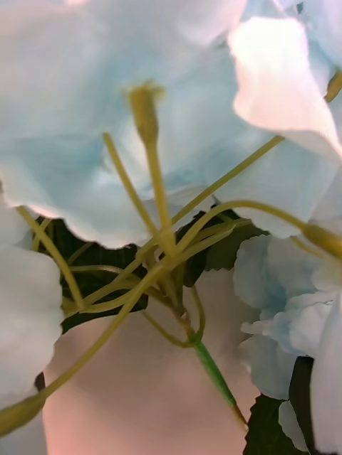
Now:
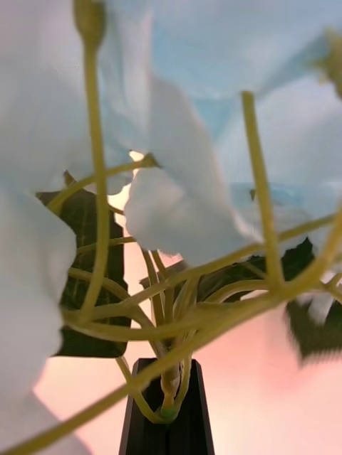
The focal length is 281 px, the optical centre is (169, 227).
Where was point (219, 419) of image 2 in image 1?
out of view
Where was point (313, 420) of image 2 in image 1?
out of view
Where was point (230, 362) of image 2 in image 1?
out of view
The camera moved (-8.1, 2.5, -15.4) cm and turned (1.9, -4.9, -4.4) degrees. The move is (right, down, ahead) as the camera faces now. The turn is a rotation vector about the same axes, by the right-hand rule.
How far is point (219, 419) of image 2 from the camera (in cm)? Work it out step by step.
Match in image 1: out of view, so can't triangulate
Depth ≈ 28.2 cm
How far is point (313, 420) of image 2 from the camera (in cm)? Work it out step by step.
Match in image 1: out of view, so can't triangulate
Depth ≈ 29.9 cm
